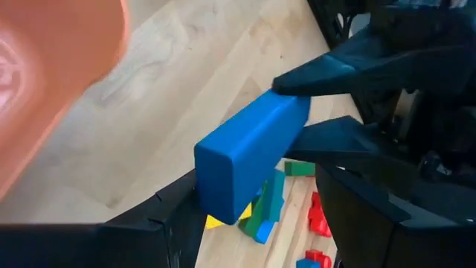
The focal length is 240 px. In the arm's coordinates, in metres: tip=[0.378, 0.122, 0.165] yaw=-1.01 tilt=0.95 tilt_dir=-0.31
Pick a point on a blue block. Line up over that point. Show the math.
Blue block: pixel (240, 152)
Spot straight below the gripper: (121, 181)
Gap right in the image: about -0.033 m, after correcting for the viewing angle (in raw pixels, the point is right of the landing spot)
Gap up in the image: about 0.007 m
Image right, in the arm's axes = (cos(yaw), sin(yaw)) = (cos(-1.01), sin(-1.01)) = (0.532, -0.847)
Image up, in the arm's axes = (-sin(yaw), cos(yaw)) = (0.847, 0.532)
Move = gap right * image right + gap up * image up = -0.033 * (0.532, -0.847) + 0.007 * (0.847, 0.532) = (-0.012, 0.032) m
Goal = tip + move = (0.378, 0.122) + (-0.012, 0.032) = (0.366, 0.154) m
Length of the move = sqrt((-0.012)^2 + 0.032^2) = 0.034 m
Lined up already (within 0.02 m)? 0.034 >= 0.02, so no
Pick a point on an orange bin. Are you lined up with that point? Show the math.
Orange bin: pixel (63, 36)
Spot straight below the gripper: (121, 181)
Gap right in the image: about -0.067 m
Gap up in the image: about 0.086 m
Image right, in the arm's axes = (cos(yaw), sin(yaw)) = (cos(-1.01), sin(-1.01)) = (0.532, -0.847)
Image up, in the arm's axes = (-sin(yaw), cos(yaw)) = (0.847, 0.532)
Move = gap right * image right + gap up * image up = -0.067 * (0.532, -0.847) + 0.086 * (0.847, 0.532) = (0.037, 0.103) m
Goal = tip + move = (0.378, 0.122) + (0.037, 0.103) = (0.415, 0.225) m
Length of the move = sqrt(0.037^2 + 0.103^2) = 0.109 m
Lined up (within 0.02 m)? 0.109 >= 0.02, so no
